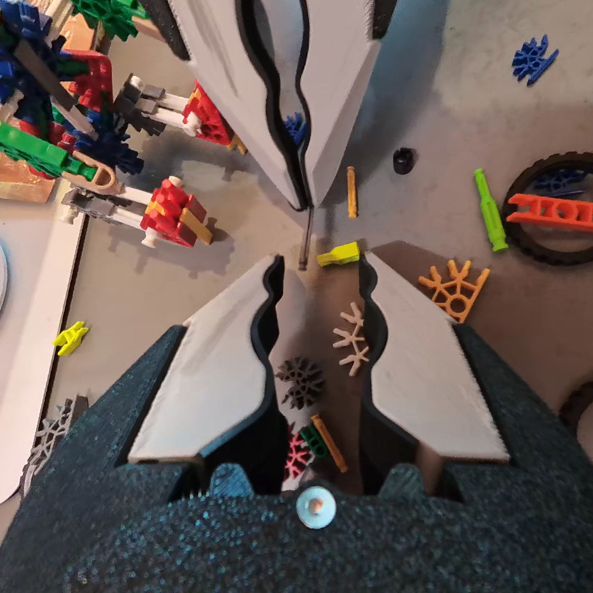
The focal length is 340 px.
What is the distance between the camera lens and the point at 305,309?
6.28 inches

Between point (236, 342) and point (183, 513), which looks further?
point (236, 342)

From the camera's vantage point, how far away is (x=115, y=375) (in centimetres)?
18.7

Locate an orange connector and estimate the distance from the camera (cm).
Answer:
[455,290], 13.8 cm

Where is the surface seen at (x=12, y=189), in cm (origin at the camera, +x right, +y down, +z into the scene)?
(-17.4, -6.7, 22.3)

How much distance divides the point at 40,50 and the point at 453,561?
18.8 centimetres

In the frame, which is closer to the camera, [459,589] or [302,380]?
[459,589]

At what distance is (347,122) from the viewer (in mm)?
117

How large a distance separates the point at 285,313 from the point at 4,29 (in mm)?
138

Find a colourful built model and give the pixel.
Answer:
(52, 108)

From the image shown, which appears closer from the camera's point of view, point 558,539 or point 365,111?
point 558,539

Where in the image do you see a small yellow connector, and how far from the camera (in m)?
(338, 254), 0.149 m

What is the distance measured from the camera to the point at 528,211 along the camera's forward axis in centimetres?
13.2

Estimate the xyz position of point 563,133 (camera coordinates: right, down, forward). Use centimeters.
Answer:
(11.5, -7.0, 13.4)

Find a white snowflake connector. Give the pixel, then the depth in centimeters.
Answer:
(351,338), 14.5 centimeters

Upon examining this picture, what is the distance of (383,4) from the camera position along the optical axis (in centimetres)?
9.0

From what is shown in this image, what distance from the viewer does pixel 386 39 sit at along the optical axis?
6.59 inches

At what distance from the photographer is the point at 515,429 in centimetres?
6.4

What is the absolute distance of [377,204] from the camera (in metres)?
0.156

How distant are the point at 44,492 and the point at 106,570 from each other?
22mm

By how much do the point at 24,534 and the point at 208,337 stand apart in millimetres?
48

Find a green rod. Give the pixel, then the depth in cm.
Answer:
(490,216), 13.4 cm
